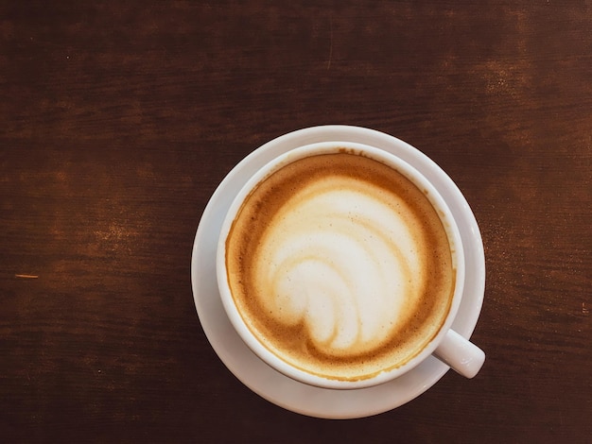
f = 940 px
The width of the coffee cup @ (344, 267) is 4 inches.
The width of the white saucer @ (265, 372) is 5 inches.
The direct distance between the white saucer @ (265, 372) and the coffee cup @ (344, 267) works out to 3 inches.
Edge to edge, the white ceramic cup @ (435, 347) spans 4 inches.
